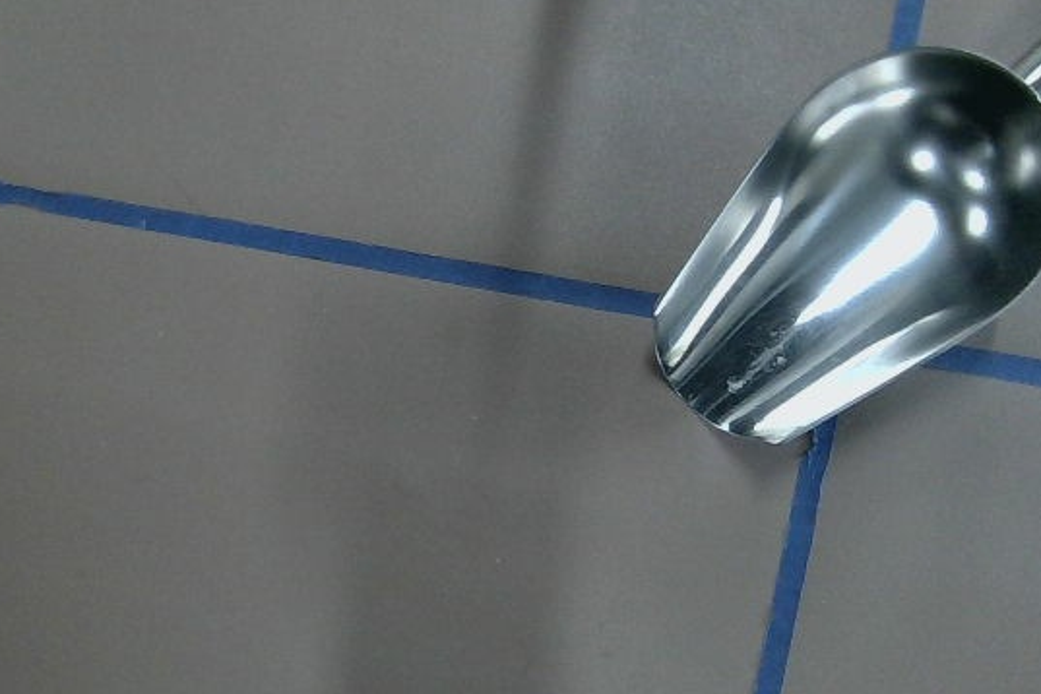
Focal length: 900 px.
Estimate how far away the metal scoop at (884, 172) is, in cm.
30.3
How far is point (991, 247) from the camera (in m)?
0.307
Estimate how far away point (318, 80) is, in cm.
36.9
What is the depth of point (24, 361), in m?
0.387
